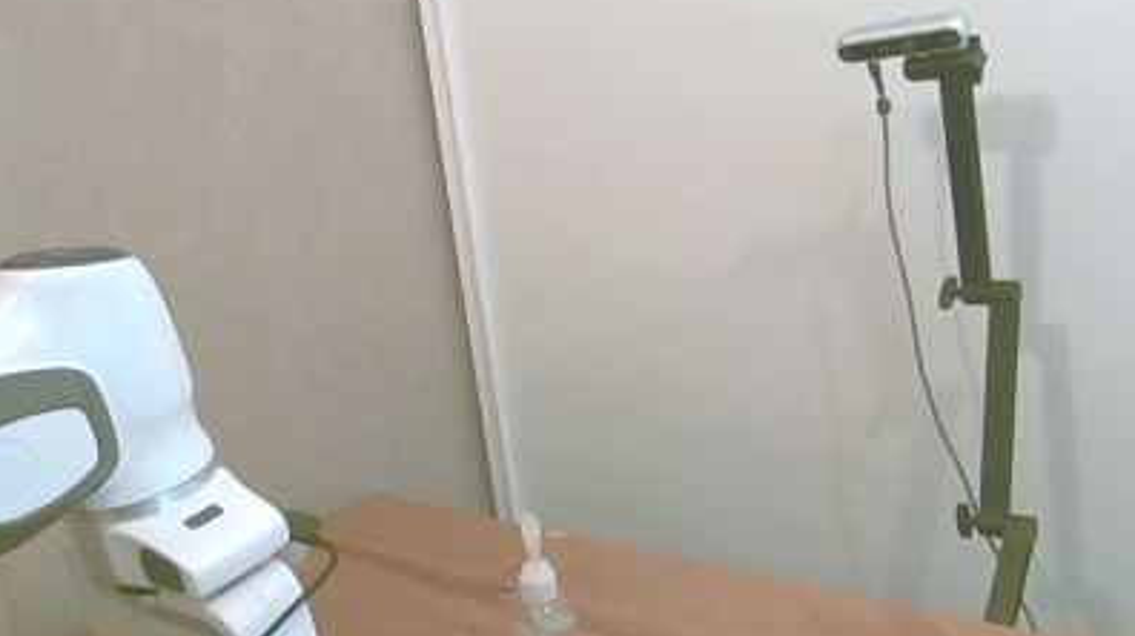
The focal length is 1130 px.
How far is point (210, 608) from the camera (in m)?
0.588
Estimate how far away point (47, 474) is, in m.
0.537
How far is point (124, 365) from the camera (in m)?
0.580
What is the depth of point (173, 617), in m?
0.644
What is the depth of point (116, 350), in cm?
57.7
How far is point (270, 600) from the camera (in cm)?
59.8
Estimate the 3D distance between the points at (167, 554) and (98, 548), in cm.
5.1
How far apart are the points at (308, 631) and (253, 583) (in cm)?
4.1
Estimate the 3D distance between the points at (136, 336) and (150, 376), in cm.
2.2
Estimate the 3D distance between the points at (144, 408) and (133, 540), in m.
0.070
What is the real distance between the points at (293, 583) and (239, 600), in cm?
3.2
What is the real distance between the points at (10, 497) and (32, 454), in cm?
2.2
